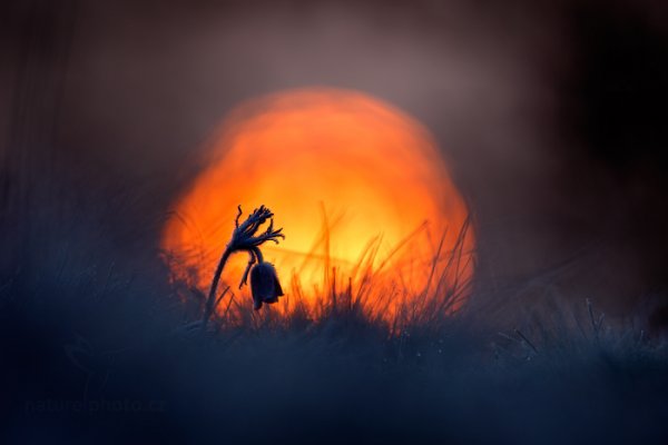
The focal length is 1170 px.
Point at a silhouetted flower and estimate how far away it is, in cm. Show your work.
Position in the image: (251, 246)
Endpoints: (205, 328), (265, 207)
Apparent span = sqrt((265 - 205)^2 + (328 - 207)^2) = 135 px
True span ≈ 8.7 cm
Depth = focal length * true span / apparent span = 1170 * 8.7 / 135 = 75.4 cm
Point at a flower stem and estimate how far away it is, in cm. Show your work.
Position in the image: (215, 287)
Endpoints: (202, 328), (227, 247)
Apparent span = sqrt((227 - 202)^2 + (328 - 247)^2) = 85 px
True span ≈ 4.9 cm
Depth = focal length * true span / apparent span = 1170 * 4.9 / 85 = 67.4 cm
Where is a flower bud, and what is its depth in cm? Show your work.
Position in the image: (264, 285)
Endpoints: (261, 306), (263, 261)
Apparent span = sqrt((263 - 261)^2 + (306 - 261)^2) = 45 px
True span ≈ 2.9 cm
Depth = focal length * true span / apparent span = 1170 * 2.9 / 45 = 75.4 cm
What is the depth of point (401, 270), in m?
0.84
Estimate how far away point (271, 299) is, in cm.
74.0
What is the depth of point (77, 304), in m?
0.63
